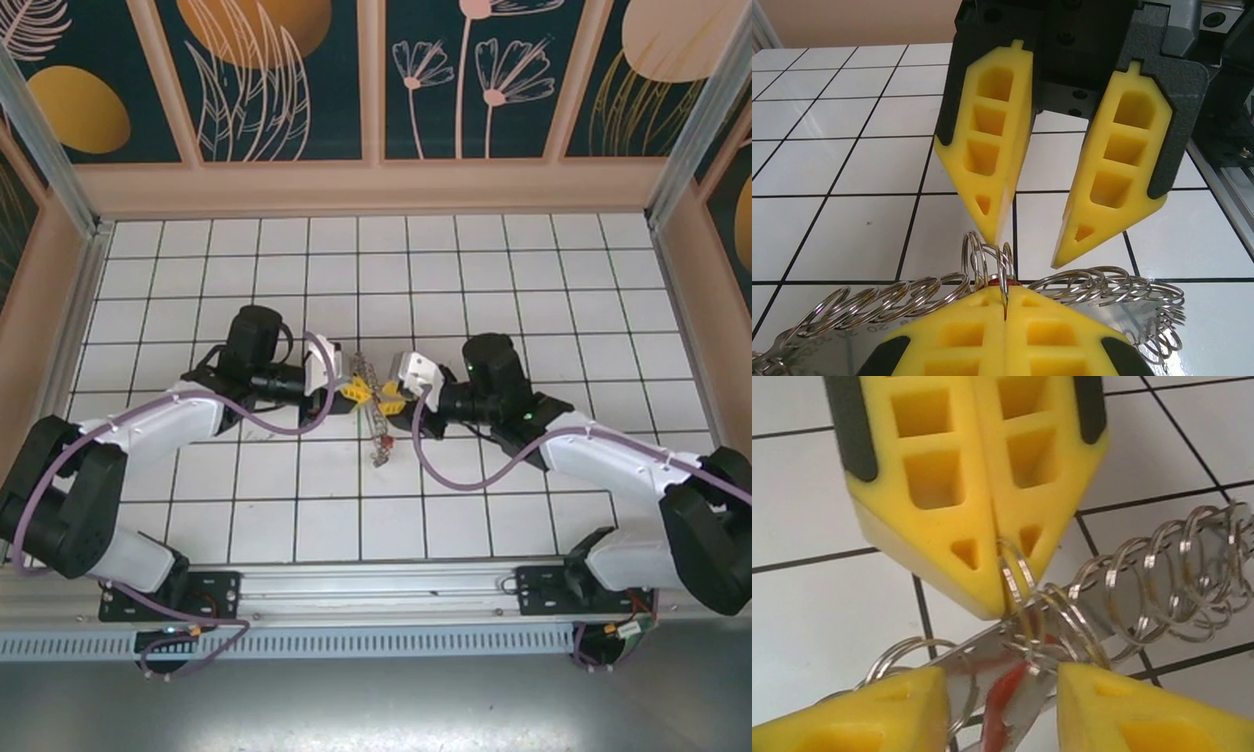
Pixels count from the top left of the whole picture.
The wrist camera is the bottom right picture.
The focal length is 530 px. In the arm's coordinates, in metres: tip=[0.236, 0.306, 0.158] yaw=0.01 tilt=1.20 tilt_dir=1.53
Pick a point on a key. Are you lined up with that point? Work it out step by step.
Key: pixel (1001, 718)
Where the gripper would land if lowered straight down: (989, 742)
Error right in the picture: about 0.002 m
Error up in the picture: about 0.004 m
Picture right, in the arm's axes = (cos(yaw), sin(yaw)) = (cos(0.01), sin(0.01)) = (1.000, 0.010)
Picture up, in the arm's axes = (-sin(yaw), cos(yaw)) = (-0.010, 1.000)
Move = error right * picture right + error up * picture up = 0.002 * (1.000, 0.010) + 0.004 * (-0.010, 1.000) = (0.002, 0.004) m
Target = tip + move = (0.236, 0.306) + (0.002, 0.004) = (0.238, 0.310) m
Length of the move = sqrt(0.002^2 + 0.004^2) = 0.004 m
Lined up (within 0.02 m)? 0.004 < 0.02, so yes
